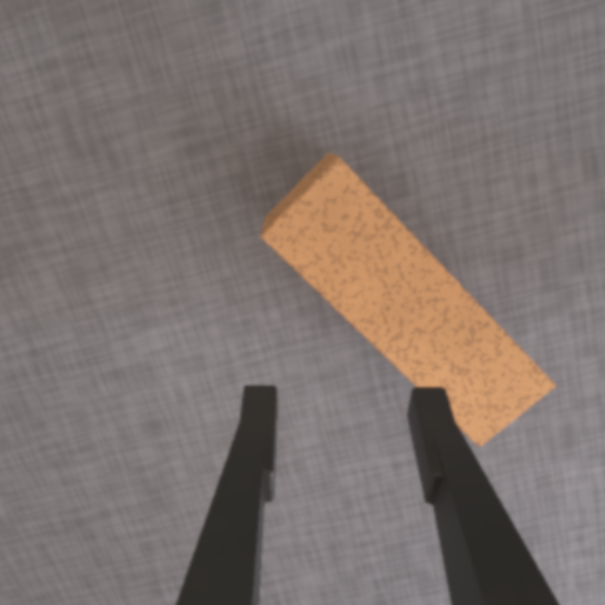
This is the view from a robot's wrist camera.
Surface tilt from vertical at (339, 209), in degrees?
90

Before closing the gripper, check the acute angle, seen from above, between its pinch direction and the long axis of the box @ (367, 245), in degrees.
44

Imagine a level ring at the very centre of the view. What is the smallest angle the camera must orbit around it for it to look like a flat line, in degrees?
72

